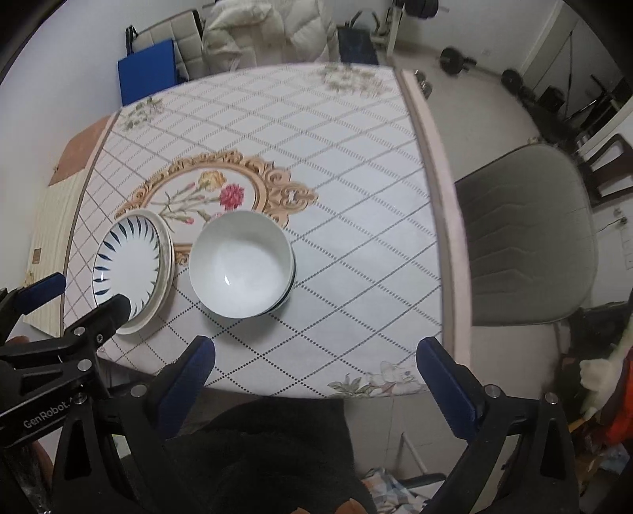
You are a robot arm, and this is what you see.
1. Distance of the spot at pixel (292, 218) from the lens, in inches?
14.1 inches from the camera.
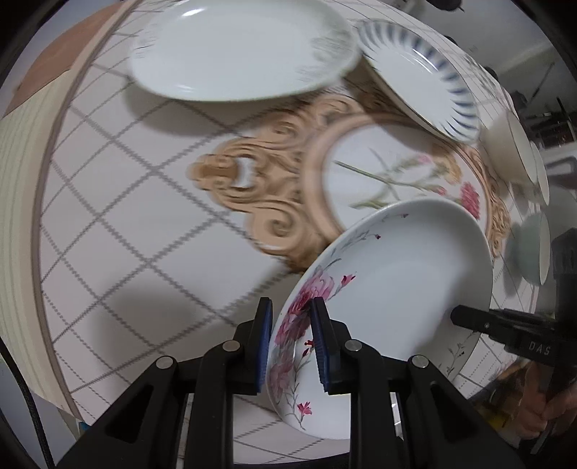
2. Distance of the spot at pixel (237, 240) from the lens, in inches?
5.7 inches from the camera.
